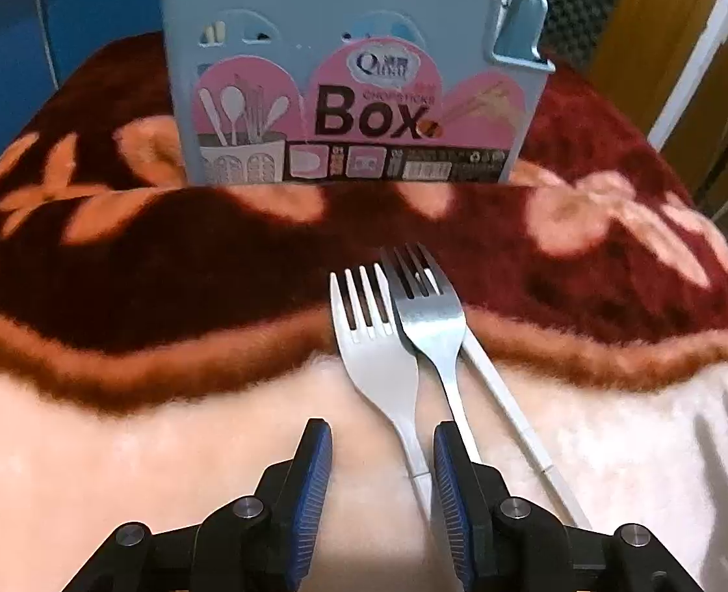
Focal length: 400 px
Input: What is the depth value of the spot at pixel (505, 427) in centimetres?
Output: 12.8 centimetres.
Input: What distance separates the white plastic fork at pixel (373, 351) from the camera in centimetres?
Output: Around 13.7 centimetres.
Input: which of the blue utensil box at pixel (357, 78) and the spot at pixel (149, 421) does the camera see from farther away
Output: I'd go with the blue utensil box at pixel (357, 78).
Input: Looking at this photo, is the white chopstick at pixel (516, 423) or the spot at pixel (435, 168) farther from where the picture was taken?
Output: The spot at pixel (435, 168) is more distant.
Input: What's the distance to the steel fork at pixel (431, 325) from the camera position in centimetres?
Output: Its depth is about 14.1 centimetres.
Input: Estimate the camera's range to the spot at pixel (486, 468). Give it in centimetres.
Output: Maybe 9.1 centimetres.
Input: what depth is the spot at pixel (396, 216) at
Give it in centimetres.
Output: About 18.5 centimetres from the camera.
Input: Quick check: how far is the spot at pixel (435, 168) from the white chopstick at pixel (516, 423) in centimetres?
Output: Approximately 13.8 centimetres.
